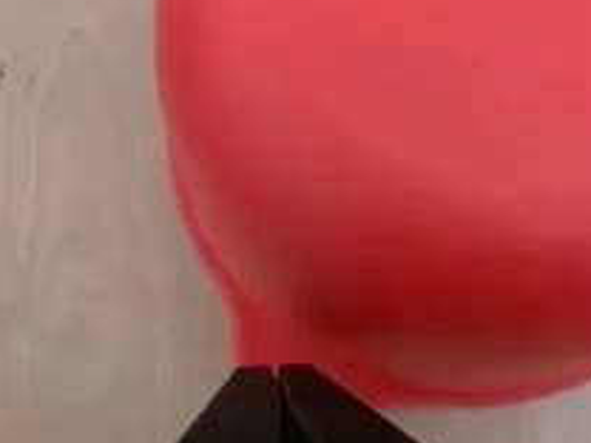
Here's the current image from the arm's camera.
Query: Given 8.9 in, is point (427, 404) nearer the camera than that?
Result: yes
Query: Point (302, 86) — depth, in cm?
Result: 7.5 cm
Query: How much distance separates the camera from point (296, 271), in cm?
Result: 8.3 cm
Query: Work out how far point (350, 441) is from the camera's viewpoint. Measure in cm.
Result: 8.3 cm
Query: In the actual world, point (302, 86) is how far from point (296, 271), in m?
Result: 0.017 m
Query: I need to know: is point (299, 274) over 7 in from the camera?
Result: no
